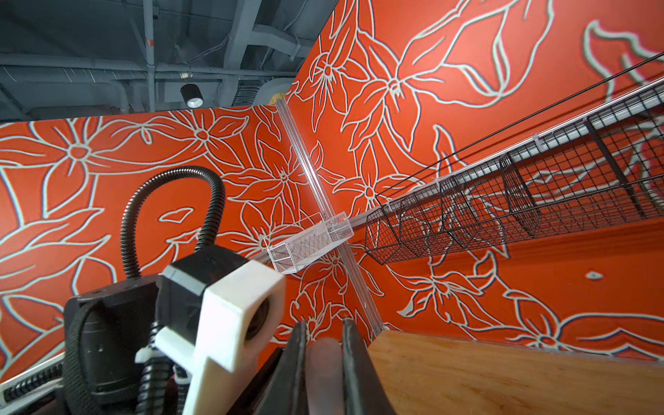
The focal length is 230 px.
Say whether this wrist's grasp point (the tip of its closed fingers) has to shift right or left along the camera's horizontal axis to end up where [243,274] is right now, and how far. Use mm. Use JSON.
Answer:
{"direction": "left", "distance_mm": 35}

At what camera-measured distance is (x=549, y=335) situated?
19.94 inches

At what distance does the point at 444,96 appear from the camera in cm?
53.1

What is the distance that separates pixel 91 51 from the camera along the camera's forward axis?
1869mm

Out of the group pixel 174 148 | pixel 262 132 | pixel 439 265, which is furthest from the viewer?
pixel 262 132

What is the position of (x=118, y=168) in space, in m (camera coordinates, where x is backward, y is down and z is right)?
(-0.614, -0.079, -0.544)

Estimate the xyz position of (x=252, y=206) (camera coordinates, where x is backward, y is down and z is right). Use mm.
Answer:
(-787, 17, -244)

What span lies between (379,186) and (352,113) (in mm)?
232

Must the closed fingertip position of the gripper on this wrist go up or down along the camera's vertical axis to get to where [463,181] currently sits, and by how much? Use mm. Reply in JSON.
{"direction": "up", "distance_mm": 92}

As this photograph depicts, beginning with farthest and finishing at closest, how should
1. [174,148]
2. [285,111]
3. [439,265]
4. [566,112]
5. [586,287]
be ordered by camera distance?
[285,111], [174,148], [439,265], [586,287], [566,112]

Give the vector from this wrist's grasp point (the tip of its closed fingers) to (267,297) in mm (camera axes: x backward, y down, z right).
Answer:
(-10, -10, -25)

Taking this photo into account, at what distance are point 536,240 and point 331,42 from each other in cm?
72.7

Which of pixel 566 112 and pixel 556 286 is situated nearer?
pixel 566 112

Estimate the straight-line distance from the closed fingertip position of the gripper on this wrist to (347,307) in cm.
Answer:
84.6

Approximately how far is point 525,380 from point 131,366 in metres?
0.645

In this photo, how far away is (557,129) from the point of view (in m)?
0.385

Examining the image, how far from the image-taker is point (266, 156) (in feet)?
2.872

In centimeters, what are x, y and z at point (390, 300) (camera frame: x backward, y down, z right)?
(-83.1, 33.5, 23.9)

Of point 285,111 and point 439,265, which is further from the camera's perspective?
point 285,111

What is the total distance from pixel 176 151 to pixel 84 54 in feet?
6.808

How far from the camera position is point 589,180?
1.309 feet

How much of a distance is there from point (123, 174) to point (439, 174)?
32.40 inches

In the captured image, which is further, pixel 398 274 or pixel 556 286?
pixel 398 274

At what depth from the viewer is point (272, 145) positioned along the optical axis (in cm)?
90.6

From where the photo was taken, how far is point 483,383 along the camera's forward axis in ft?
1.600

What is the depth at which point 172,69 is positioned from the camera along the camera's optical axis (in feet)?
7.177

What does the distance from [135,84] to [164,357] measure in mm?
2822
